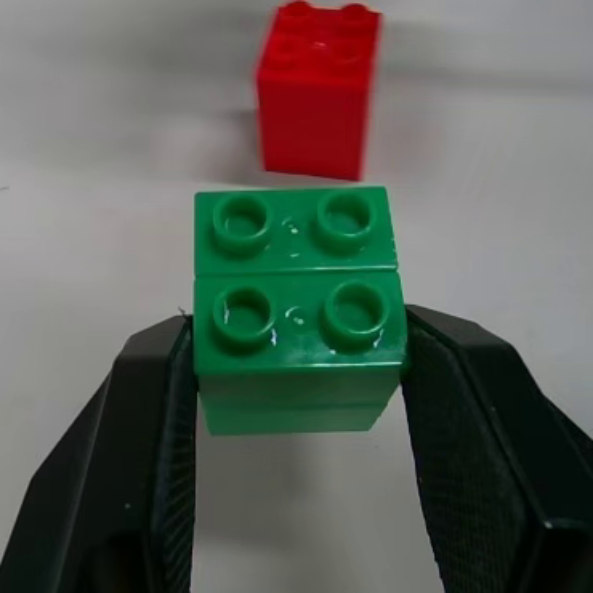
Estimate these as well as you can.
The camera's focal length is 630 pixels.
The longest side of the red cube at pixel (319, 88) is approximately 5 centimetres.
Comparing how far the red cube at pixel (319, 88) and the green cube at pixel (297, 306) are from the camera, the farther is the red cube.
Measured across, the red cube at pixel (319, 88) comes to 3 centimetres.
